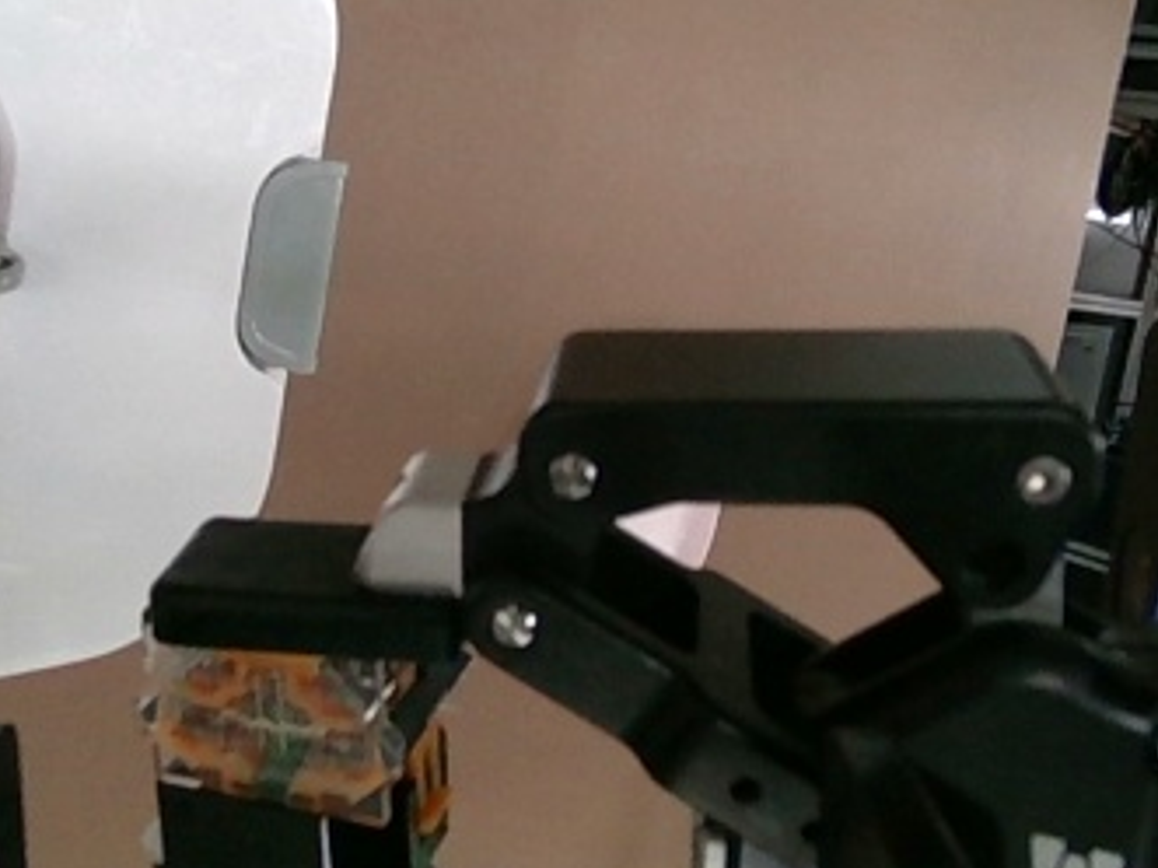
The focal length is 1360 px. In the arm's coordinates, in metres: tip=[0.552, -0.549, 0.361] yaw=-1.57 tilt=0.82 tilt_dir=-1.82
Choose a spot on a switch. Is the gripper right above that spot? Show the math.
Switch: at (288, 754)
Spot straight below the gripper: (263, 708)
Gap right in the image ≈ 0.002 m
Gap up in the image ≈ -0.007 m
Image right, in the arm's axes = (cos(yaw), sin(yaw)) = (cos(-1.57), sin(-1.57)) = (0.001, -1.000)
Image up, in the arm's axes = (-sin(yaw), cos(yaw)) = (1.000, 0.001)
Move = gap right × image right + gap up × image up = 0.002 × (0.001, -1.000) + (-0.007) × (1.000, 0.001) = (-0.007, -0.002) m
New position = tip + move = (0.552, -0.549) + (-0.007, -0.002) = (0.545, -0.551) m
Distance to move = √((-0.007)² + (-0.002)²) = 0.007 m
Lined up (within 0.02 m)? 0.007 < 0.02, so yes
